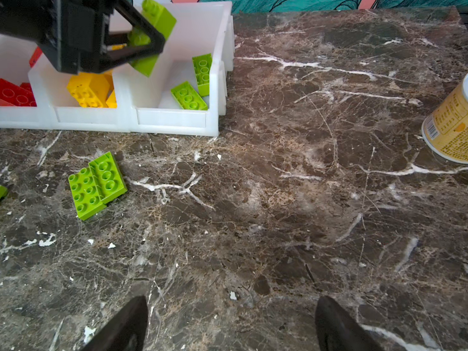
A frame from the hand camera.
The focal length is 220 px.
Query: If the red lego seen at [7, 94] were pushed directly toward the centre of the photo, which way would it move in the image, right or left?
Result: right
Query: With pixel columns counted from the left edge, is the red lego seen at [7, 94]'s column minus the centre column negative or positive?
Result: negative
